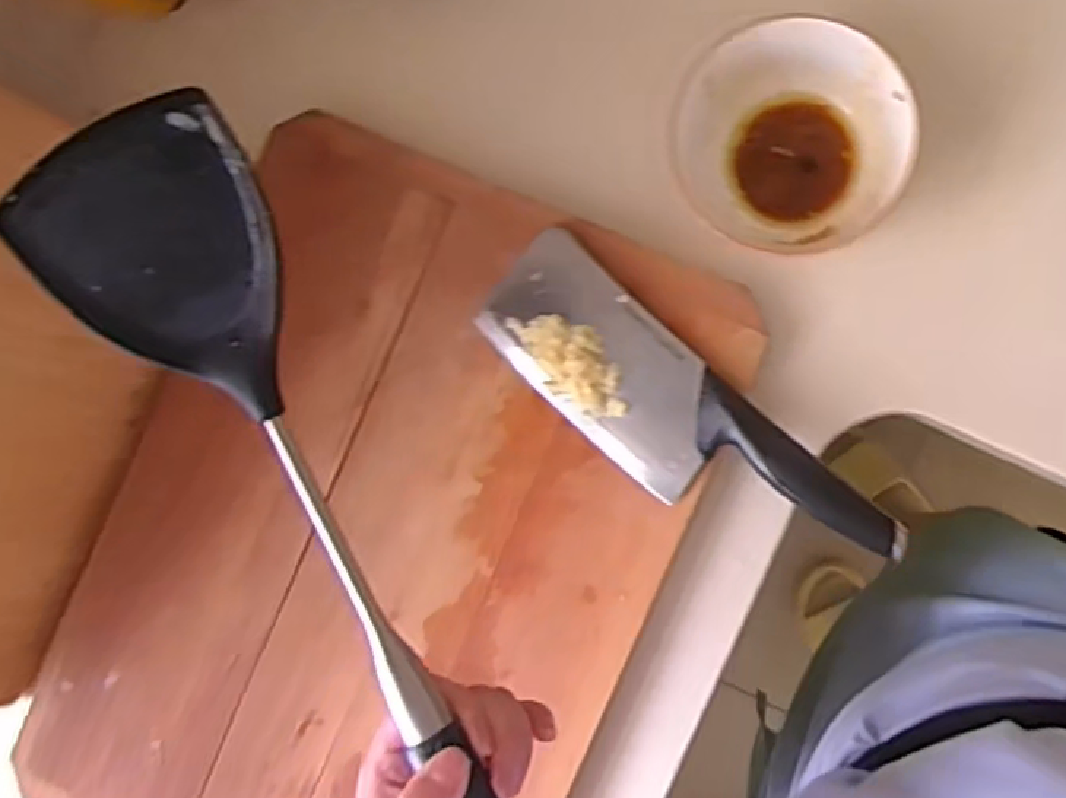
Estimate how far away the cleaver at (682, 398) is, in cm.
51.9
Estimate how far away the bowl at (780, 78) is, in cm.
52.0
